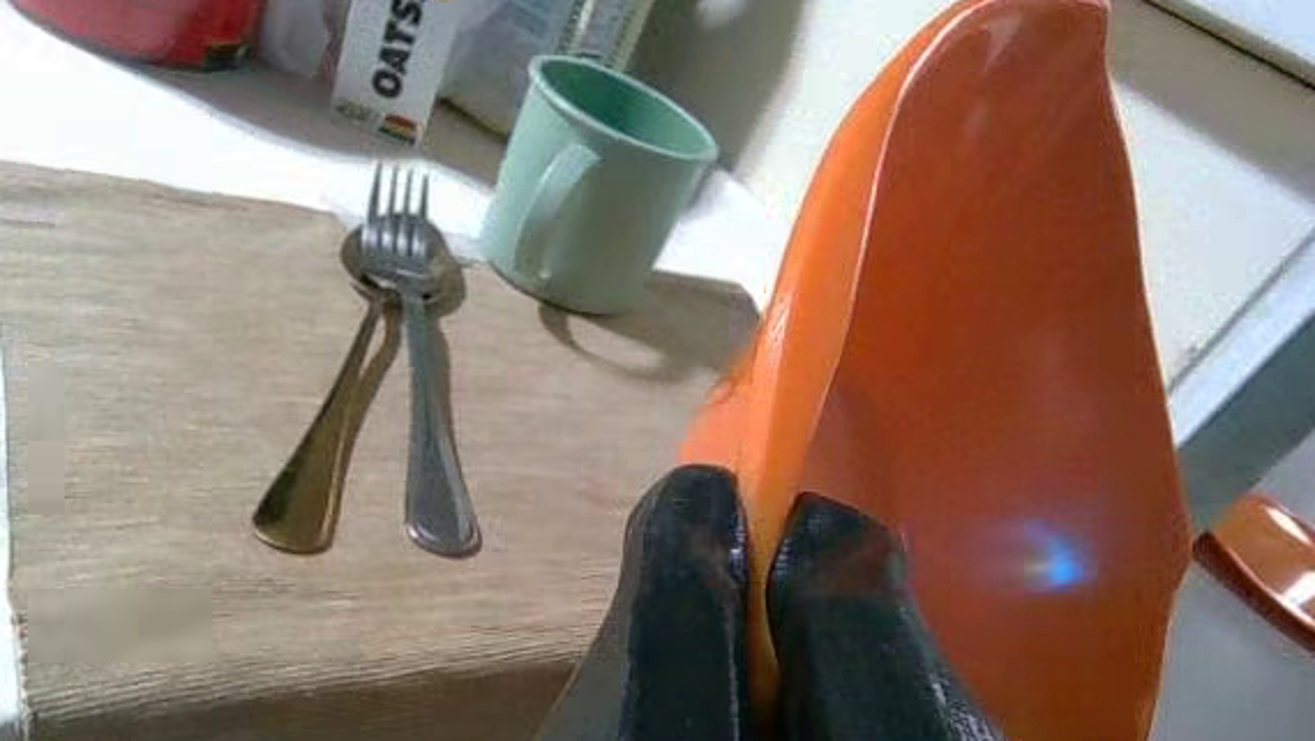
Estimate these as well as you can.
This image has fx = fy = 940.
Question: will need to grip the mint-green mug, how wide is it
I need it in inches.
Answer: 2.9

Question: Please compute the straight-line distance between the burlap placemat and the mint-green mug. I need it in inches.
Answer: 7.5

Question: What's the camera depth reading for the burlap placemat? I need it in inches.
Answer: 9.6

